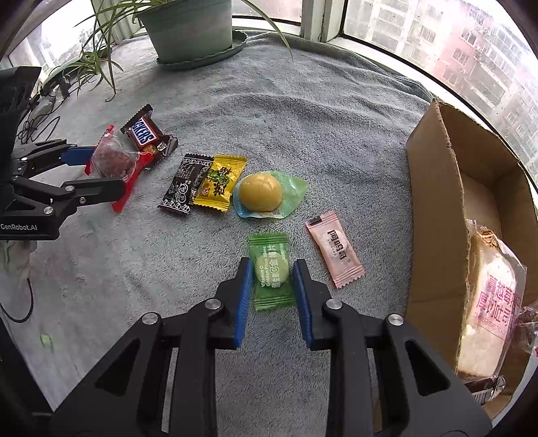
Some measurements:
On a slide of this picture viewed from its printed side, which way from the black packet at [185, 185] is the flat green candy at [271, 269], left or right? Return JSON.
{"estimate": "right"}
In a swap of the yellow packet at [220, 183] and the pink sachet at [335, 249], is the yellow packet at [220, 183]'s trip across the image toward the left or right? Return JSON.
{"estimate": "right"}
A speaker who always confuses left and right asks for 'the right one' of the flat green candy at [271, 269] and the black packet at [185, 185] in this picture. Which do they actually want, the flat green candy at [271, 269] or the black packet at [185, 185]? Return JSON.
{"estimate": "the black packet"}
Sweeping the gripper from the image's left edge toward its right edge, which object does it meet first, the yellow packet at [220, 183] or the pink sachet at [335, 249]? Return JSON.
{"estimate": "the yellow packet"}
